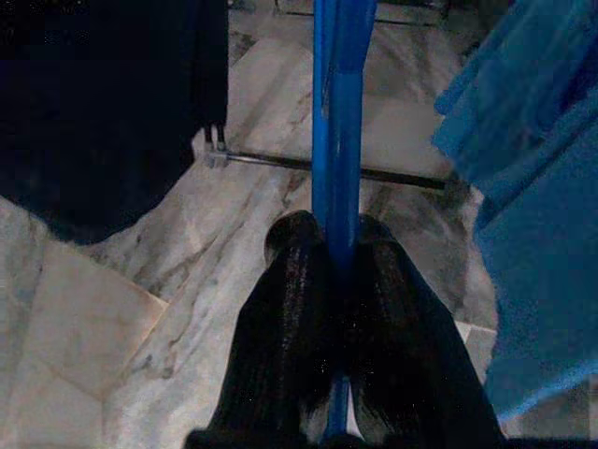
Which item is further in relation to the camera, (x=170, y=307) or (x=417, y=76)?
(x=417, y=76)

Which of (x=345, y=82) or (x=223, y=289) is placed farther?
(x=223, y=289)

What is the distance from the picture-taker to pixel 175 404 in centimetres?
66.4

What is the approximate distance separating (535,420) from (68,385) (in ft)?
2.714

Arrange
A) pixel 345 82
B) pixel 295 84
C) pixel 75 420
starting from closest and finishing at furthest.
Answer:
pixel 345 82, pixel 75 420, pixel 295 84

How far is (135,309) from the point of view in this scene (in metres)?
0.741

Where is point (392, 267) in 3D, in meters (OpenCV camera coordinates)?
(0.016, 0.008, 0.066)

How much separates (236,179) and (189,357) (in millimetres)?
391

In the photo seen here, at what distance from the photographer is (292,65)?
1039 mm

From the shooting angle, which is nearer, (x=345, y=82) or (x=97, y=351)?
(x=345, y=82)

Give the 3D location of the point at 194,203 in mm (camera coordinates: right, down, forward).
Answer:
(-233, -38, 840)

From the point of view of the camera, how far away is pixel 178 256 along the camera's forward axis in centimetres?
78.4

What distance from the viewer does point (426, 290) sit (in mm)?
64

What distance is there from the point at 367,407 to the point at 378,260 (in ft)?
0.081

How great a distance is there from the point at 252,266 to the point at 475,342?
1.448ft

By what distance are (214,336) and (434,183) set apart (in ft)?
1.827

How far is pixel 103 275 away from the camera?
774 millimetres

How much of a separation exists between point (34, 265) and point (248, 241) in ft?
1.487

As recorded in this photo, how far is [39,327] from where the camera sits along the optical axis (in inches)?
28.84

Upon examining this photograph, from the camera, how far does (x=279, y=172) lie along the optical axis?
867mm

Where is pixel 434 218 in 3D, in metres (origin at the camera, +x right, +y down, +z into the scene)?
(0.282, -0.005, 0.788)

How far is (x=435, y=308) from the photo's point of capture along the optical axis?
6.2 cm

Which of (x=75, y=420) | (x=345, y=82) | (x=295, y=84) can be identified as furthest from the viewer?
(x=295, y=84)
